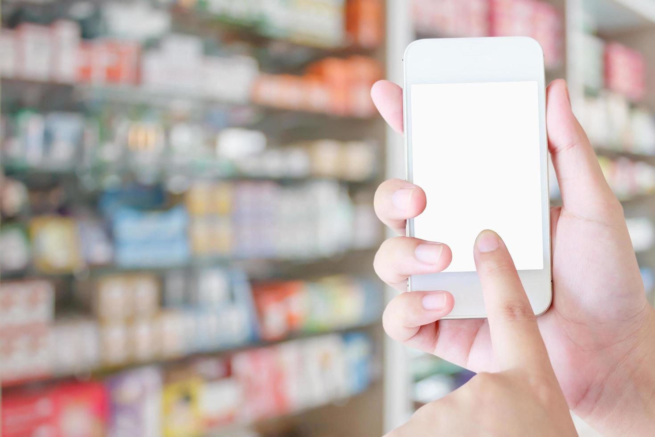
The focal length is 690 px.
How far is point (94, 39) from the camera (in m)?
0.424
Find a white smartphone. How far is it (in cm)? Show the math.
Position in the image: (479, 158)
Opposite edges: (468, 39), (485, 315)
Span in the image = √((485 - 468)² + (315 - 39)²) = 277 px
Physical span ≈ 11.4 cm
Distance = focal length · physical span / span in the image = 690 · 11.4 / 277 = 28.4 cm
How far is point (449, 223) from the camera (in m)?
0.282
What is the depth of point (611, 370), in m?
0.277
